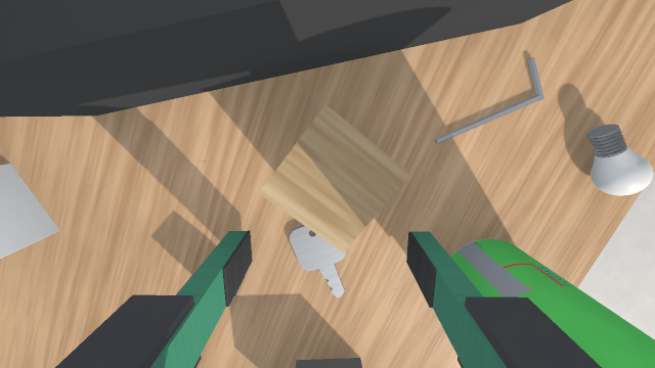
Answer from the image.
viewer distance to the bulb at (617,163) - 0.138 m
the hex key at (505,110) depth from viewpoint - 0.145 m
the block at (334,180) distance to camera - 0.111 m
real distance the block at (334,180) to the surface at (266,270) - 0.083 m
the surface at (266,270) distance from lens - 0.165 m
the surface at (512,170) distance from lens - 0.155 m
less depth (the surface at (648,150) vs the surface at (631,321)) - the surface at (648,150)
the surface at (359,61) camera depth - 0.140 m
